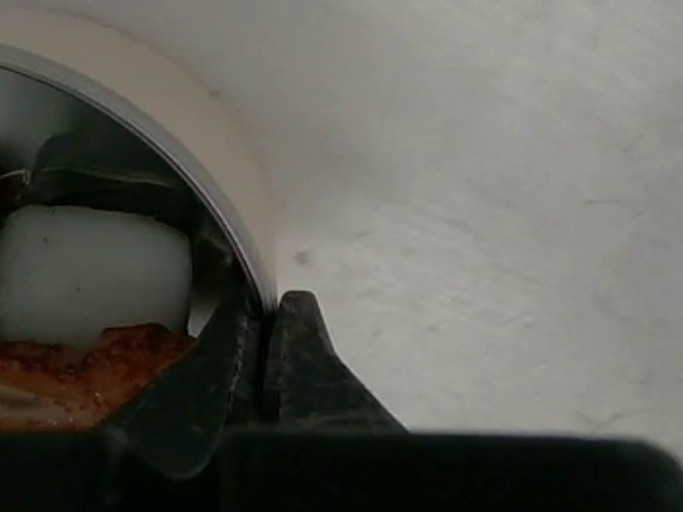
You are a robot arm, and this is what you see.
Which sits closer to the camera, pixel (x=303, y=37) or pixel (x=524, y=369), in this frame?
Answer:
Pixel (x=303, y=37).
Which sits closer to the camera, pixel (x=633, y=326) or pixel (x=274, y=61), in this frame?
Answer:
Pixel (x=274, y=61).
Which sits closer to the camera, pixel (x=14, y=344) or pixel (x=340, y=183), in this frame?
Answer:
Pixel (x=14, y=344).
